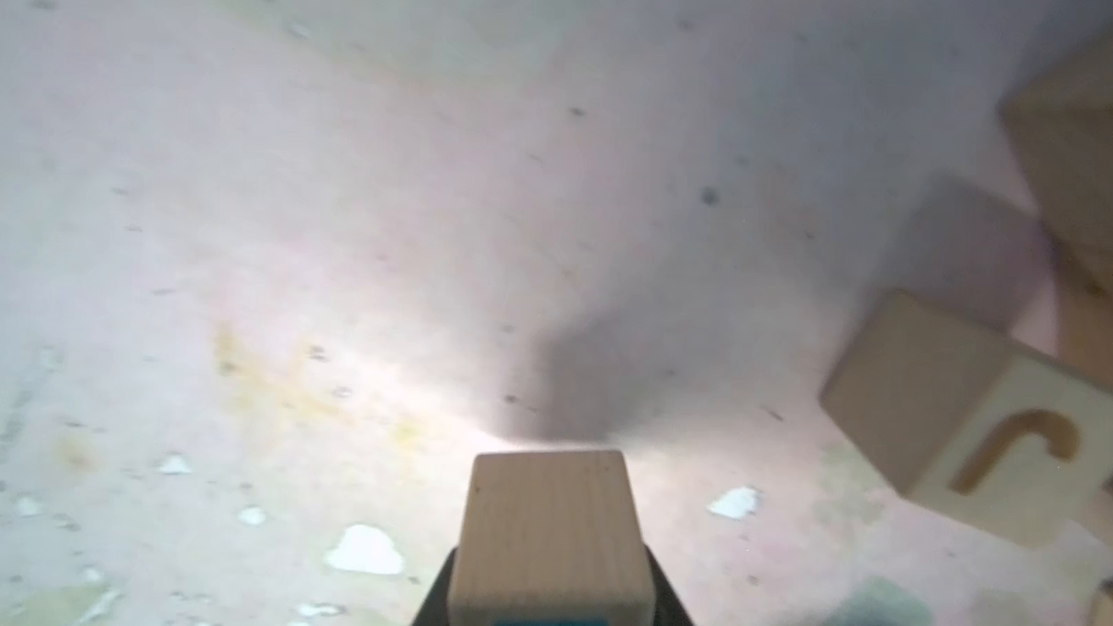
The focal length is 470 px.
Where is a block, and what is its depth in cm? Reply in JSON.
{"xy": [992, 435], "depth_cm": 8.0}
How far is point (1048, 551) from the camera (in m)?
0.123
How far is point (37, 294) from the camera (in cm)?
11.0
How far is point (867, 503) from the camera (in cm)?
12.0
